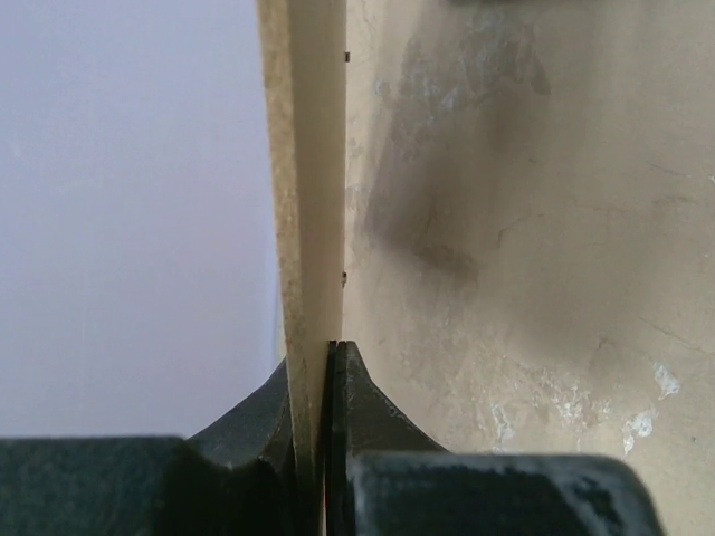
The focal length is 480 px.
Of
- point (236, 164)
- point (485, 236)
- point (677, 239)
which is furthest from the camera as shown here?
point (236, 164)

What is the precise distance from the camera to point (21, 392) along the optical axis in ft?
1.592

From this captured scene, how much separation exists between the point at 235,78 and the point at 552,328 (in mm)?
463

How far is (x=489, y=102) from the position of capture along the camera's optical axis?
427mm

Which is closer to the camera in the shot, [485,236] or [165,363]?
[485,236]

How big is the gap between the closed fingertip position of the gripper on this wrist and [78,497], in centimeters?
11.9

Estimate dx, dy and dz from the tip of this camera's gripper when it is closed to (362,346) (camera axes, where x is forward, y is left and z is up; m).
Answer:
(0.393, -0.015, -0.062)

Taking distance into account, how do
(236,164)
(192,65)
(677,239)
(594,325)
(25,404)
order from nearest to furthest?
(677,239)
(594,325)
(25,404)
(192,65)
(236,164)

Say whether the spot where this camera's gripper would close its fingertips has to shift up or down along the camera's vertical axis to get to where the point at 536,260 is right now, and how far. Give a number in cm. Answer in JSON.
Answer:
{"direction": "up", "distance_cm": 3.2}

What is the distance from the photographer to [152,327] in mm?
569

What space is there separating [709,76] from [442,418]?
0.341 meters

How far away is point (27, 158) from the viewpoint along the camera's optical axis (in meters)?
0.458

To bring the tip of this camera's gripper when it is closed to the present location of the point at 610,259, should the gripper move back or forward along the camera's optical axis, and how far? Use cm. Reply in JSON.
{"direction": "forward", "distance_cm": 20.7}

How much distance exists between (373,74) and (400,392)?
345mm

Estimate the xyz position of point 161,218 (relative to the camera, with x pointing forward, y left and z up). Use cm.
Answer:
(55.5, 22.9, 5.8)

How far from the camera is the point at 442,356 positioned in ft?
1.518

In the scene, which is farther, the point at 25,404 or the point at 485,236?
the point at 25,404

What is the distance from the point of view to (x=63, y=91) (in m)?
0.469

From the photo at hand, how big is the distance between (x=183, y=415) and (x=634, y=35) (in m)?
0.617

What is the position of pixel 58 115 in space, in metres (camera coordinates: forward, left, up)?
(0.470, 0.297, 0.151)

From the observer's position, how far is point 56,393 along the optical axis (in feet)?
1.665

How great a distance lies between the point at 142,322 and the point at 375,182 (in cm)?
31.7

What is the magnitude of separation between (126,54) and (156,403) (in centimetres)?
40.3

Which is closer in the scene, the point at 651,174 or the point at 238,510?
the point at 238,510

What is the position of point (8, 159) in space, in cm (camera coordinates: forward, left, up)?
(44.8, 33.2, 10.3)

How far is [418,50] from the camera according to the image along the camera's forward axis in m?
0.484

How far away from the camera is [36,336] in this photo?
48.6 centimetres
